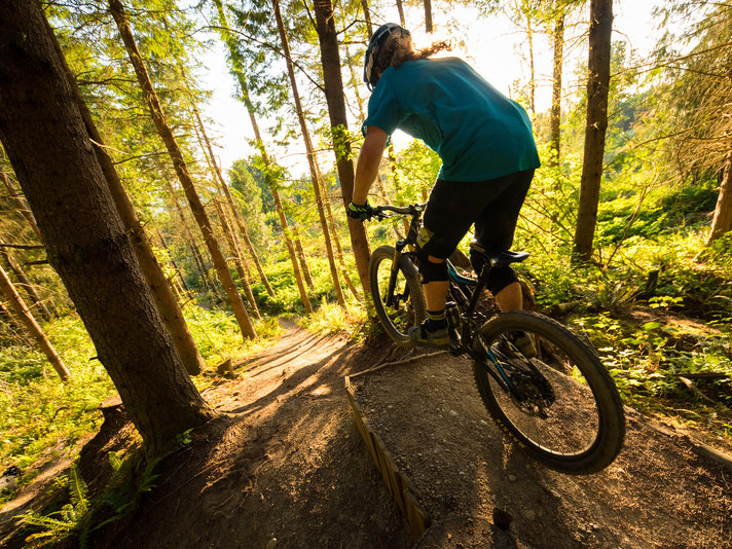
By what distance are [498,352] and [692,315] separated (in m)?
4.93

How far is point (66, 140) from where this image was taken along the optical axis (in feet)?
7.29

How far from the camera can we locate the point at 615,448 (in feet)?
5.16

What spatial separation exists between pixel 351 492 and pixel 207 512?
1.28m

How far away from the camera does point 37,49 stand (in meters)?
2.05

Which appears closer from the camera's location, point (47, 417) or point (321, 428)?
point (321, 428)

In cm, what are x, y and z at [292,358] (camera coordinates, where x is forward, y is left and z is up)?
(771, 208, -235)

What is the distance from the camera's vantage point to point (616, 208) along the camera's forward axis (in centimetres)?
1555

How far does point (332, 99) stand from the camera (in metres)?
4.38

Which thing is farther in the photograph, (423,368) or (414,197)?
(414,197)

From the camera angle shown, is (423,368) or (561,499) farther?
(423,368)

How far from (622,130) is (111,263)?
27.9 ft

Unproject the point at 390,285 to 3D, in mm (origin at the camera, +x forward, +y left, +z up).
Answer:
(3249, -279, -126)

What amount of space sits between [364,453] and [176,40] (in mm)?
8022

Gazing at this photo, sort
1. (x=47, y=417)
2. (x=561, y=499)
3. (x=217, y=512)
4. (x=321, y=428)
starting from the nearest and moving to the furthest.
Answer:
(x=561, y=499), (x=217, y=512), (x=321, y=428), (x=47, y=417)

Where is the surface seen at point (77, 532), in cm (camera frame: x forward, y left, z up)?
(236, 252, -224)

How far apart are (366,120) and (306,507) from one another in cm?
297

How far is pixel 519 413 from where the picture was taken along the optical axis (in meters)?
2.38

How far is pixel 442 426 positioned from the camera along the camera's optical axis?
7.60 feet

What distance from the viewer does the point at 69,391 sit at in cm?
758

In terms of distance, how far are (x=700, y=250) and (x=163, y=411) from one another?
9481 millimetres

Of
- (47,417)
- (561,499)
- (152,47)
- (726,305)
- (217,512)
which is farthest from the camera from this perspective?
(47,417)

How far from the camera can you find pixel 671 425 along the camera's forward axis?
2.25 m
